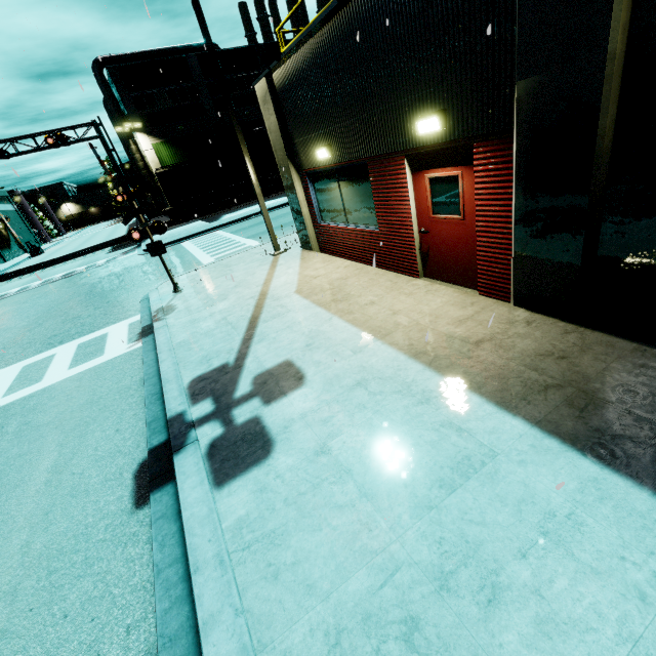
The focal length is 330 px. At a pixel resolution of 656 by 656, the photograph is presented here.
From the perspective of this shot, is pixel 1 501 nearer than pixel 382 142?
Yes

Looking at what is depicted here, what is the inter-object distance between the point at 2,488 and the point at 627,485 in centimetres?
762

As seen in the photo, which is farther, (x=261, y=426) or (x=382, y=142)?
(x=382, y=142)

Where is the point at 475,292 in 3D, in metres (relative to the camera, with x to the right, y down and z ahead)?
(2.73, -0.66, 6.08)

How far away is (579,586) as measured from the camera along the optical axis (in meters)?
2.15

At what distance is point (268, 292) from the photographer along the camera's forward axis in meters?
8.59

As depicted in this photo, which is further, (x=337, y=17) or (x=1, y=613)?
(x=337, y=17)

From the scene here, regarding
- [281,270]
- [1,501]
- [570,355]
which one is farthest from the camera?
[281,270]

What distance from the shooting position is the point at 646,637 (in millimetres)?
1890

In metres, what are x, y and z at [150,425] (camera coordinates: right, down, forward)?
(-2.80, 1.54, 5.16)

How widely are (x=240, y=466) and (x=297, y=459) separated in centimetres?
69

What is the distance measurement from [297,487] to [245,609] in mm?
1026

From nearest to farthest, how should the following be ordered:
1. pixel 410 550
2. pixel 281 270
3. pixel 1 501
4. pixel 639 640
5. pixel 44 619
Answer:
1. pixel 639 640
2. pixel 410 550
3. pixel 44 619
4. pixel 1 501
5. pixel 281 270

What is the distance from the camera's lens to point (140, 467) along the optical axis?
4.50m

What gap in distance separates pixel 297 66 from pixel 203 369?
725 cm

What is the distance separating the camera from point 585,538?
236 centimetres

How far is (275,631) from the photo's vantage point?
7.68 ft

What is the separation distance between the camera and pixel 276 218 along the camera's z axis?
21312 millimetres

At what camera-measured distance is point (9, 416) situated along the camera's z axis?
22.2 feet

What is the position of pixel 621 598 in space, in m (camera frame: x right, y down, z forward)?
(1.84, 1.69, 2.05)

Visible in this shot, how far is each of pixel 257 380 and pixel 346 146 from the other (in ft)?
18.4

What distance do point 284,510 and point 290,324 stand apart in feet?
12.9

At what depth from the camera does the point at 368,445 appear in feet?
11.6
